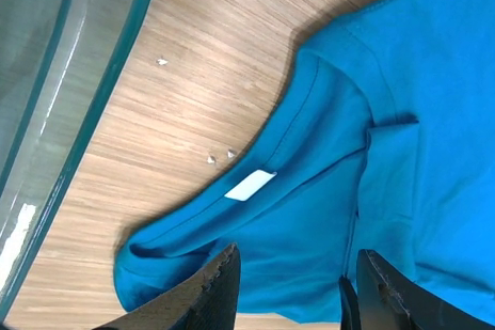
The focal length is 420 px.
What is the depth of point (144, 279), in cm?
25.5
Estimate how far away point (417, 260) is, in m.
0.401
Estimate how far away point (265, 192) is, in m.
0.250
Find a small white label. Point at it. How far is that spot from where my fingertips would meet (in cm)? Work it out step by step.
Where the fingertips would meet: at (300, 251), depth: about 14.9 cm
Small white label: at (251, 185), depth: about 23.8 cm
Forward = object depth - fingertip depth = 23.8 - 14.9 = 8.9 cm
Right of the fingertips: about -3.0 cm
Down from the fingertips: about -2.7 cm
Total distance = sqrt(forward^2 + right^2 + down^2) = sqrt(8.9^2 + (-3.0)^2 + (-2.7)^2) = 9.8 cm
